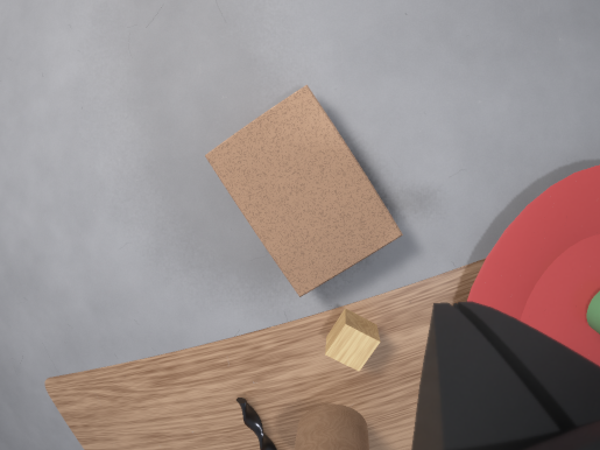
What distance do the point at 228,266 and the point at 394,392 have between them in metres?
0.140

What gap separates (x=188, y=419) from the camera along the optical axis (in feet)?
0.866

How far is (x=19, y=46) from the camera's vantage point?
223mm

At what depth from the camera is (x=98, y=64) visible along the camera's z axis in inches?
8.68

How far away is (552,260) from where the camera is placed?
210 millimetres

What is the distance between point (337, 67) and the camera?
20.8 cm

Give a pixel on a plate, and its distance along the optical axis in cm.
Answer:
(594, 254), 20.6 cm

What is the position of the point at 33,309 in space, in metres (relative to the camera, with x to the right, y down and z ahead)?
(-0.222, 0.069, 0.263)

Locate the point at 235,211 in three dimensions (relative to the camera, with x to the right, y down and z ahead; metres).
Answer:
(-0.038, -0.008, 0.229)

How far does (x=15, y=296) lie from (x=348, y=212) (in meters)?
0.283

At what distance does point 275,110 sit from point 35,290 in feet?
0.786

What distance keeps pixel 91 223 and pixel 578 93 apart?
0.336 m

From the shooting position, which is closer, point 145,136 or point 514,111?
point 514,111

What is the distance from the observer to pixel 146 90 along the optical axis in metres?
0.221

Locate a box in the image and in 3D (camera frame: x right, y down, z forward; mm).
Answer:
[303, 191], at (2, -17, 196)

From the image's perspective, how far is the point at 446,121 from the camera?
20.7 cm

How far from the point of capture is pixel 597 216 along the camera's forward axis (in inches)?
7.74

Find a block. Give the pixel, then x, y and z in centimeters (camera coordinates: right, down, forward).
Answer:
(352,339), at (2.9, 6.5, 21.2)
